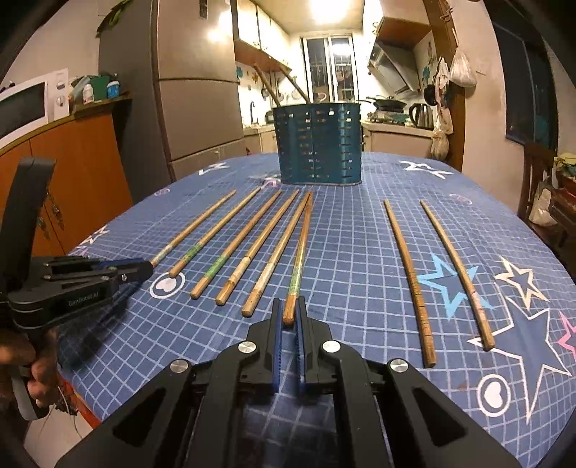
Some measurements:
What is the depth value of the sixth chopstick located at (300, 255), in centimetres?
Depth: 18.9 centimetres.
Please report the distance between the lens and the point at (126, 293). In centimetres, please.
Its depth is about 16.6 centimetres.
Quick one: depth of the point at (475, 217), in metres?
Around 0.224 metres.
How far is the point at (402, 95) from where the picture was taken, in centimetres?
The camera is 175.8 centimetres from the point at (402, 95).
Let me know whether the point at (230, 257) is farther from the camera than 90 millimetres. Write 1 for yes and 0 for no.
1
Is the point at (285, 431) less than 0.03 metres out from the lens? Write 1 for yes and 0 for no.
0
